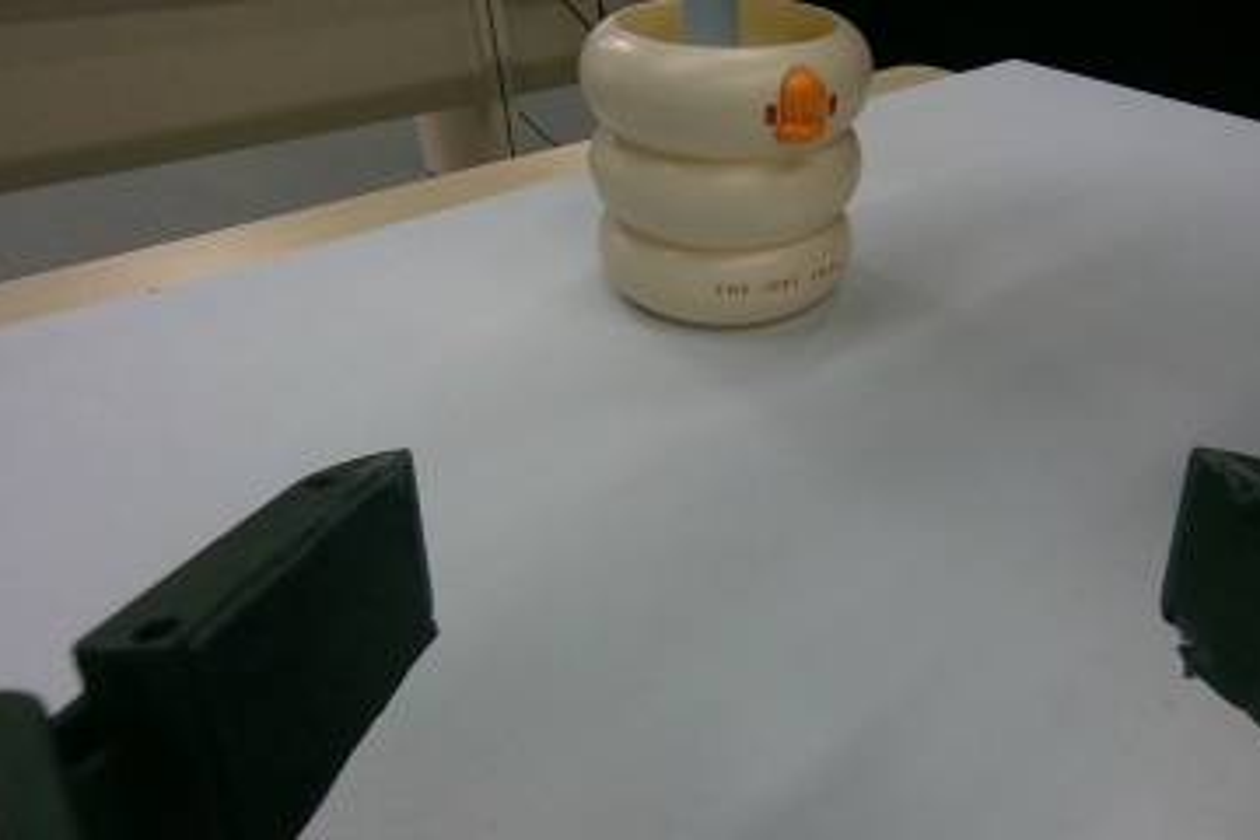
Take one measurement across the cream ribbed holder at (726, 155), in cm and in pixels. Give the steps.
Physical size ≈ 9.8 cm
Edge pixels: (589, 164), (859, 164)
Apparent size = 859 - 589 = 270 px
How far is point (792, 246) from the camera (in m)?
0.277
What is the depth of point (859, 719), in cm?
17.3
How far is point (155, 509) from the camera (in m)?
0.218
